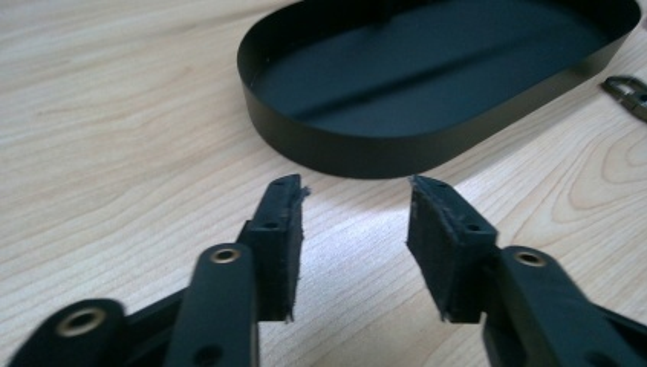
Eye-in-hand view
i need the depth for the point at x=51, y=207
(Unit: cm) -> ~16.4 cm
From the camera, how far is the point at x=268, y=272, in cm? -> ~7.6 cm
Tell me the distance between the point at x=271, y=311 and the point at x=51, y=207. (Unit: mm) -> ~151 mm
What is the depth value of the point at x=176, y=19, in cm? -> ~28.8 cm
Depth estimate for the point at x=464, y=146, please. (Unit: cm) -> ~17.7 cm
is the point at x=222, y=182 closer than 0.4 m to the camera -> yes
